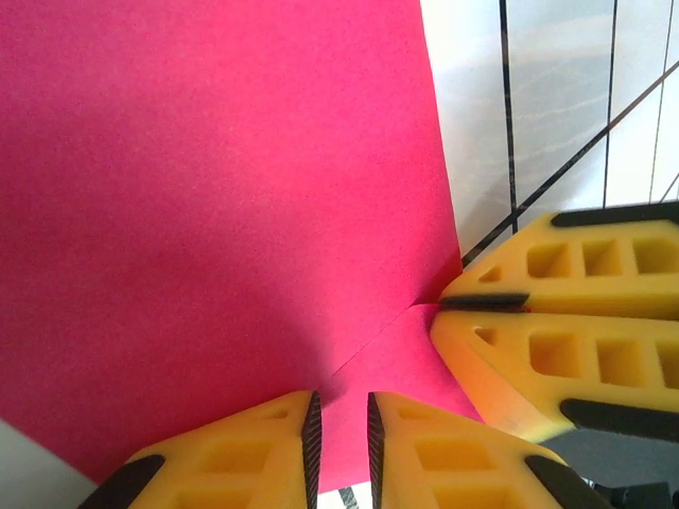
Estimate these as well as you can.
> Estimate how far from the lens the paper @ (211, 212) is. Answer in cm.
Its depth is about 7.0 cm.
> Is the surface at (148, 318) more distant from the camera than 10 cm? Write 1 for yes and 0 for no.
0
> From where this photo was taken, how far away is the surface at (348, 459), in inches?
4.2 in or so.
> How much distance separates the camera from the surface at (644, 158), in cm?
About 26.4 cm from the camera.
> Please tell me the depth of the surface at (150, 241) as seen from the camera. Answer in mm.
The depth is 64 mm.
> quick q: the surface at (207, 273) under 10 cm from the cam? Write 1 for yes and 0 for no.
1
